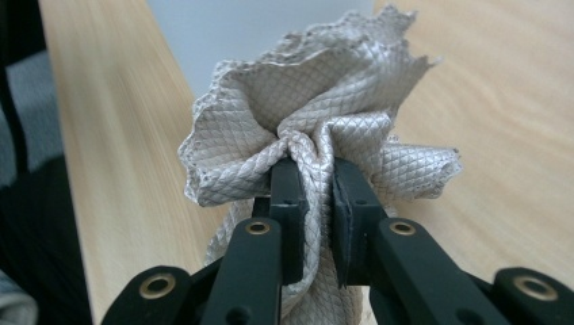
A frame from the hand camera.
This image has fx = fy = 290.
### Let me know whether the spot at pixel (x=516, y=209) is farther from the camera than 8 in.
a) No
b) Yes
a

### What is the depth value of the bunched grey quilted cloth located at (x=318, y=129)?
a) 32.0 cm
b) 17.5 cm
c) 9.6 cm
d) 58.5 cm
c

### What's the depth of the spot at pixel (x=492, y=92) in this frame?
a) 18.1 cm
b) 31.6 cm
a

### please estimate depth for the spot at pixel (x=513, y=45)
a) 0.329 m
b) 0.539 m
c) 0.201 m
c

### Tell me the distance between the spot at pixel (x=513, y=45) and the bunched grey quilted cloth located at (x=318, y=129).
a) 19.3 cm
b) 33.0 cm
a

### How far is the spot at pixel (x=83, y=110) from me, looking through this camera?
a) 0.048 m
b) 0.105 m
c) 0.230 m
c

